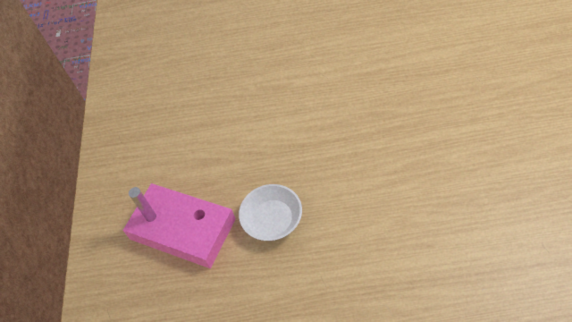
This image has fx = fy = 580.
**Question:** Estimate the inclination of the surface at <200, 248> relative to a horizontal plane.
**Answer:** Approximately 0 degrees.

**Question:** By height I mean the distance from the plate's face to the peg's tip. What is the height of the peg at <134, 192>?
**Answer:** Approximately 67 millimetres.

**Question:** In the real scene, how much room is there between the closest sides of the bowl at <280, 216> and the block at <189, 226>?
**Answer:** Approximately 9 millimetres.

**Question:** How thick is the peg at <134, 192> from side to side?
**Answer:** Approximately 15 millimetres.

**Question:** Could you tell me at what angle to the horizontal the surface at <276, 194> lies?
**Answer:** Approximately 52 degrees.

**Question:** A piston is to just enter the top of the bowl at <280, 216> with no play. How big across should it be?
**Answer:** Approximately 80 millimetres.

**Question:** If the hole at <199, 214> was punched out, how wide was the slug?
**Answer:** Approximately 16 millimetres.

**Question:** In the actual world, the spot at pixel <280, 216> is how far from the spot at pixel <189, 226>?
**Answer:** Approximately 124 millimetres.

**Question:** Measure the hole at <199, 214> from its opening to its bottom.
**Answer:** Approximately 18 millimetres.

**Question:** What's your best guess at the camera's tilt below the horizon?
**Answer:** Approximately 56 degrees.

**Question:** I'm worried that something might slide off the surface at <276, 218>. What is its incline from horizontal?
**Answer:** Approximately 0 degrees.

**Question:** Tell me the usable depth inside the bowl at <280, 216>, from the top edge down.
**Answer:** Approximately 17 millimetres.

